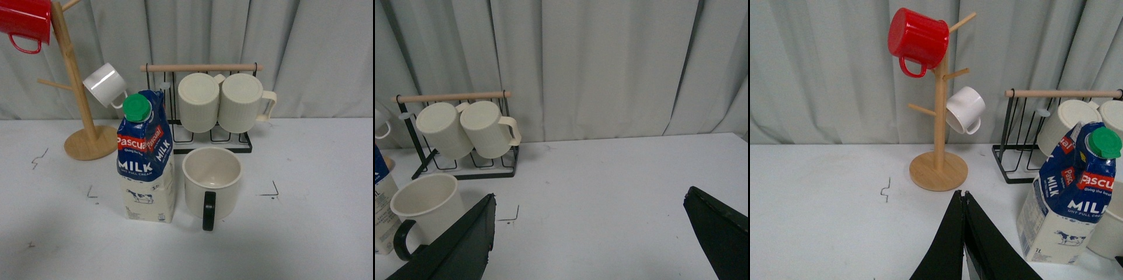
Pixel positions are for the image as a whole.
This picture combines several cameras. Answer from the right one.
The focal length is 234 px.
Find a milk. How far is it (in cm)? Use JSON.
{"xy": [1067, 195], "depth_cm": 25.3}
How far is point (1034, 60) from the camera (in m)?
0.48
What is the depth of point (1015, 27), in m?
0.43
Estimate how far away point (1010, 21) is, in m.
0.42
